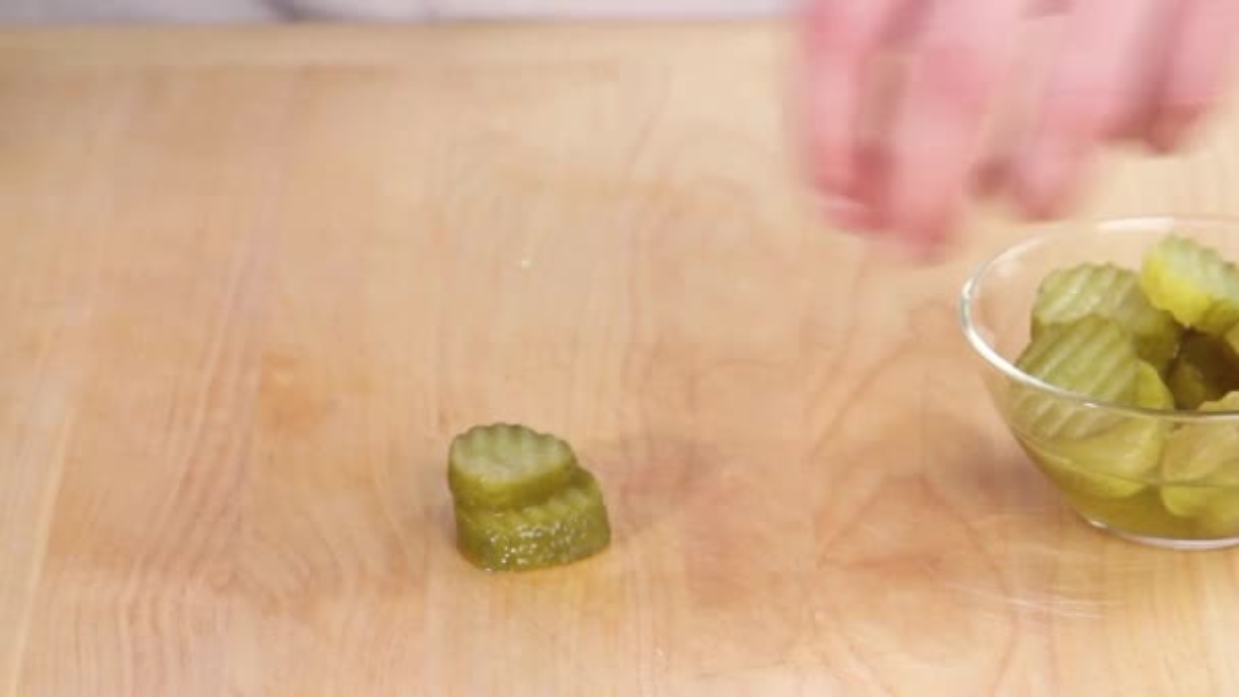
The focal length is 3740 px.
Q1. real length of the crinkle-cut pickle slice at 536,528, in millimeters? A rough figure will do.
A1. 33 millimeters.

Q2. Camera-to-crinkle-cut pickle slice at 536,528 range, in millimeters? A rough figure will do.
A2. 821 millimeters.

